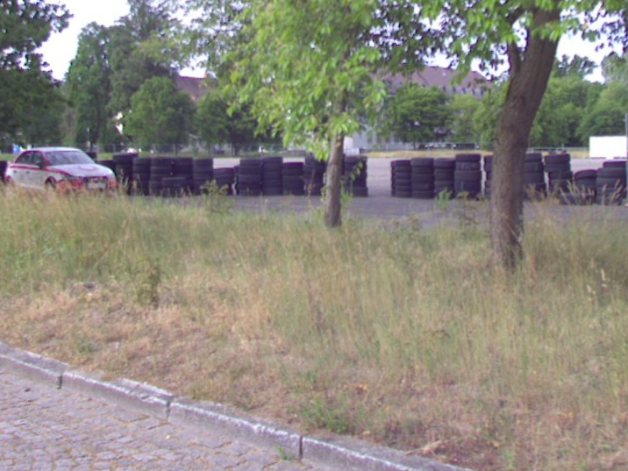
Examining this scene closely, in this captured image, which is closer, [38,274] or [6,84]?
[38,274]

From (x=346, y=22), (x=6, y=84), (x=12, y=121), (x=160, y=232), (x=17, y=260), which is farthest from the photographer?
(x=12, y=121)

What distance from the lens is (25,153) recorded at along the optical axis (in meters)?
21.8

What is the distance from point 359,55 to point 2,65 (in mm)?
14041

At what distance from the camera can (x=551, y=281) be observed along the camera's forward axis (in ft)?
24.1

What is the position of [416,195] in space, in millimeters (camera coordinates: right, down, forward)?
(2601, -1012, 22412)

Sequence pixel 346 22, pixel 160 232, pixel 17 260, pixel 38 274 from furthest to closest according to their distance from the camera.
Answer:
pixel 160 232, pixel 17 260, pixel 38 274, pixel 346 22

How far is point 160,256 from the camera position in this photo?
30.6ft

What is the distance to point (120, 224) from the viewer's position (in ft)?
34.3

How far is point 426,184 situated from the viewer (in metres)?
22.2

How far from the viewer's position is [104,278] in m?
8.38

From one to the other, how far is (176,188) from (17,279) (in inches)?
640

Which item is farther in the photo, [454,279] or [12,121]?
[12,121]

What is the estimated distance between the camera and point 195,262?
9150 mm

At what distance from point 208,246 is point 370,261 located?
1.85m

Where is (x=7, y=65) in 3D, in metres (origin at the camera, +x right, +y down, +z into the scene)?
(-6.40, -3.44, 17.93)

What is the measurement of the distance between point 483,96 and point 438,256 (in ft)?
7.64

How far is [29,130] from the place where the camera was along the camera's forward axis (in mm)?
20428

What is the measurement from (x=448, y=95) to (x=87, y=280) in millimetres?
4451

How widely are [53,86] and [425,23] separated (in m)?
17.6

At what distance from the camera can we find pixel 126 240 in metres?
9.99

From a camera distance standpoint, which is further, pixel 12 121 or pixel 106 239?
pixel 12 121

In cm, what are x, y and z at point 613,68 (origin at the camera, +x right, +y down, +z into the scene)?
(330, -179, 956)
